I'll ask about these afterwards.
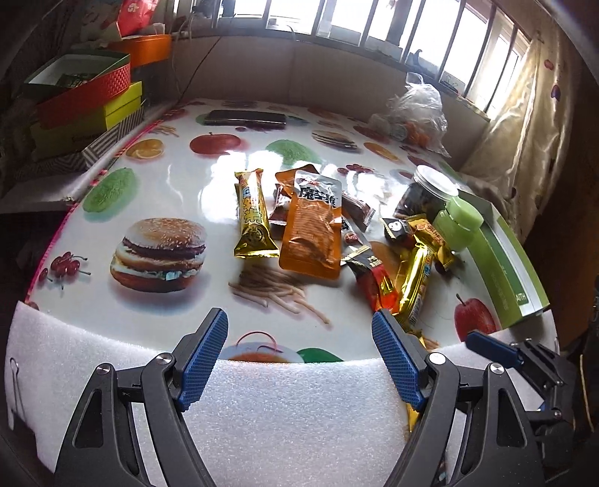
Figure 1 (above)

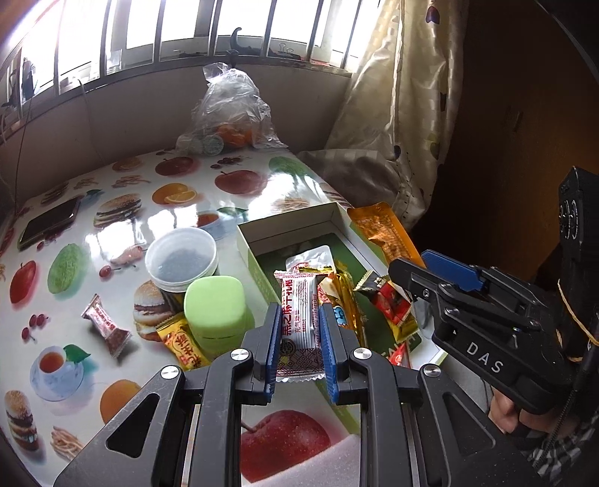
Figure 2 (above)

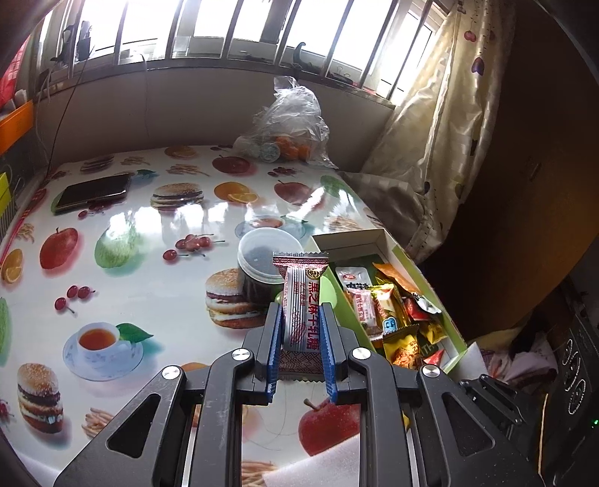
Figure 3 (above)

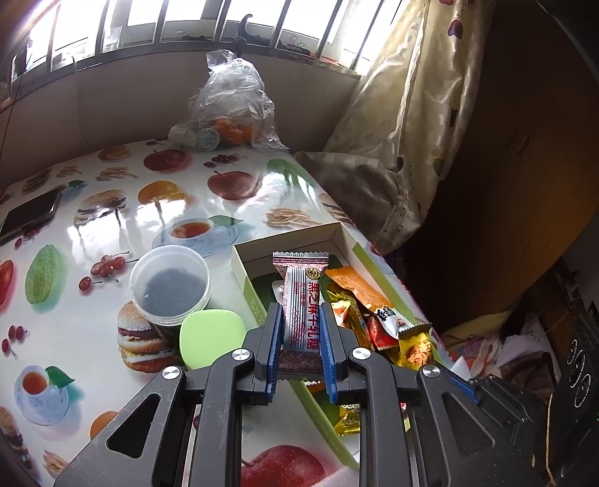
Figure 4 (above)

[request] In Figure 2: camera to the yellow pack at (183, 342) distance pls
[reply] The depth of the yellow pack at (183, 342) is 170 mm.
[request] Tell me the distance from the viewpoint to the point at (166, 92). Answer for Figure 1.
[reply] The point at (166, 92) is at a depth of 448 mm.
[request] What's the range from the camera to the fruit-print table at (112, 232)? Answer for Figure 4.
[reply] The picture puts the fruit-print table at (112, 232) at a depth of 226 mm.
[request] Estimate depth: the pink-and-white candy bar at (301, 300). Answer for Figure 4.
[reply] Looking through the camera, the pink-and-white candy bar at (301, 300) is about 116 mm away.
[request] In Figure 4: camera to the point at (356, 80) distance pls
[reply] The point at (356, 80) sits 554 mm from the camera.
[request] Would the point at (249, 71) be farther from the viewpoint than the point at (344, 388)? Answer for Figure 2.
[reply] yes
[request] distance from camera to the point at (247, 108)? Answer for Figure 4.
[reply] From where the picture was taken, the point at (247, 108) is about 350 mm away.
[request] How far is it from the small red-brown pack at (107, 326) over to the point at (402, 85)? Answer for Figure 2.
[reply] distance from the small red-brown pack at (107, 326) to the point at (402, 85) is roughly 763 mm
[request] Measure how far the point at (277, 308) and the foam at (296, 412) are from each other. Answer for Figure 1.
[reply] The distance separating the point at (277, 308) and the foam at (296, 412) is roughly 79 mm.
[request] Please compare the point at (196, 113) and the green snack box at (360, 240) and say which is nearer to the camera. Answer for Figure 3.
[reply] When the point at (196, 113) and the green snack box at (360, 240) are compared by distance to the camera, the closer is the green snack box at (360, 240).
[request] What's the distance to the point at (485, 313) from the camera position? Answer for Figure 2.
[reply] The camera's distance to the point at (485, 313) comes out to 85 mm.
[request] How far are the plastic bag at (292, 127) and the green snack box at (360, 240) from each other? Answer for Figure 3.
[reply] The Euclidean distance from the plastic bag at (292, 127) to the green snack box at (360, 240) measures 285 mm.
